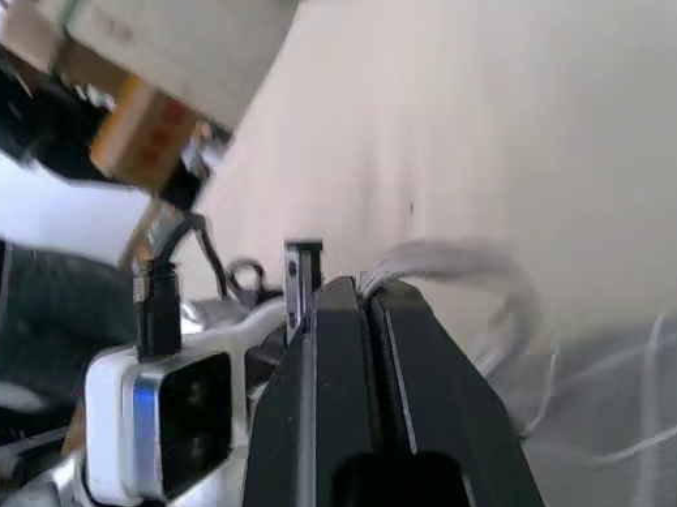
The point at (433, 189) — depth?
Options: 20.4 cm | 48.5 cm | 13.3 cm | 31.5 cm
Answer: 31.5 cm
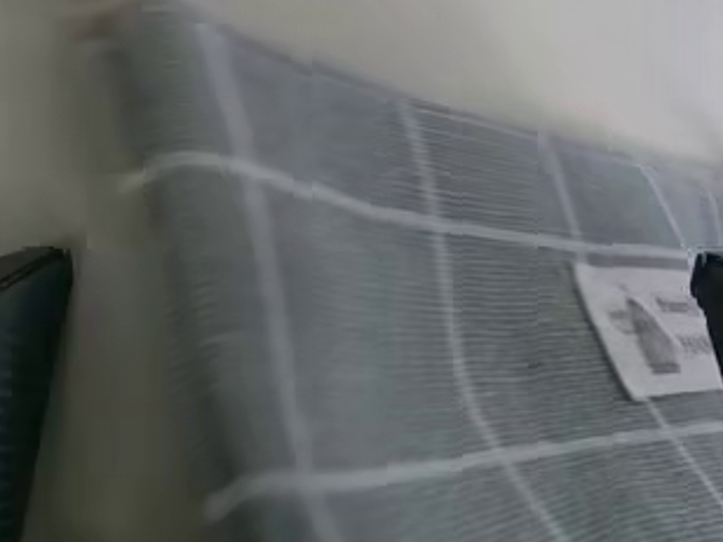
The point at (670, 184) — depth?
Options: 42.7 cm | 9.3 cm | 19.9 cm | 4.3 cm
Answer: 19.9 cm
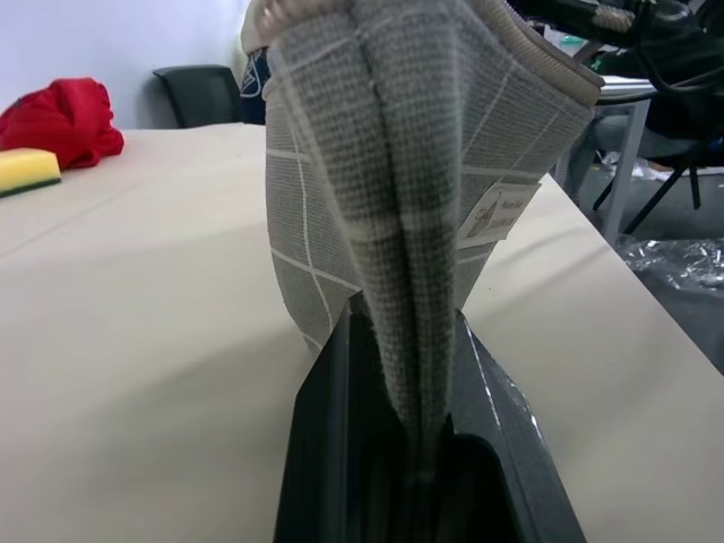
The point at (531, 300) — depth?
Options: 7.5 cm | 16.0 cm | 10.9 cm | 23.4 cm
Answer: 23.4 cm
